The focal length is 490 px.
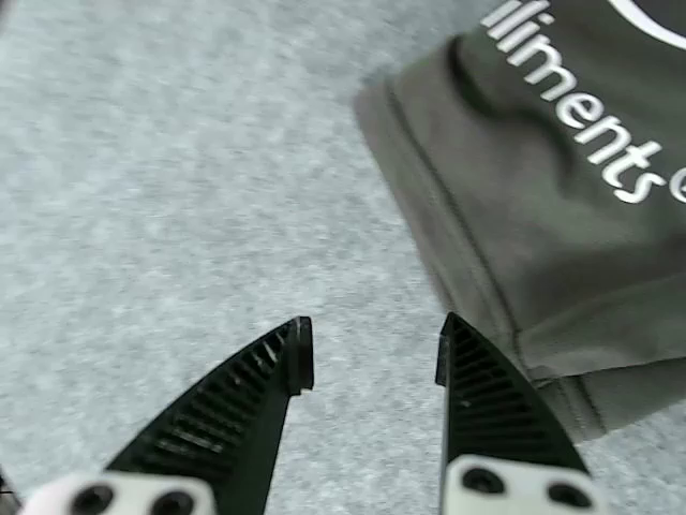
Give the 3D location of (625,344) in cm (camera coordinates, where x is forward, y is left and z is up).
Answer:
(17.1, -10.3, -3.2)

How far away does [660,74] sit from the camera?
0.155m

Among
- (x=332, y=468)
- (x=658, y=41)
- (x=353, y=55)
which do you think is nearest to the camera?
(x=658, y=41)

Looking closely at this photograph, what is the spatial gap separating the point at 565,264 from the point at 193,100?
0.177m

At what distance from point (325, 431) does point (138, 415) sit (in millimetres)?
131

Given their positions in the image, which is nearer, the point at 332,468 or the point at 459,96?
the point at 459,96

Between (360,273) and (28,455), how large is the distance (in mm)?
326

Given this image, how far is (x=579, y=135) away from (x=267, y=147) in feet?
0.415

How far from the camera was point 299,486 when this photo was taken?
0.264 metres

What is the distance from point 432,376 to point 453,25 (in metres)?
0.143

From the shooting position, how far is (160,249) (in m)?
0.263

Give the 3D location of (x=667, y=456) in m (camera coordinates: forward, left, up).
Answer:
(0.185, -0.129, -0.078)

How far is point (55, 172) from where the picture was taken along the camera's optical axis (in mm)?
282

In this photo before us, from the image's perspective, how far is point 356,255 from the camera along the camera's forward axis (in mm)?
218

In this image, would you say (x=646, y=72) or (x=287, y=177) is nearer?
(x=646, y=72)

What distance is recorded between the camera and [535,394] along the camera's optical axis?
9.6 centimetres

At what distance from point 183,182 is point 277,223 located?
0.182ft

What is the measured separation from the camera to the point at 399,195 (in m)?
0.201

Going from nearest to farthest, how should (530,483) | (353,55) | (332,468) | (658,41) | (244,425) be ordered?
(530,483)
(244,425)
(658,41)
(353,55)
(332,468)

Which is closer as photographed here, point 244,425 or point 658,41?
point 244,425

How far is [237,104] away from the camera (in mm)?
223

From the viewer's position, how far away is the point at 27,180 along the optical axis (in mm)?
295

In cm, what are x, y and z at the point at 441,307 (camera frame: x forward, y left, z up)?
(20.7, -4.7, -2.3)
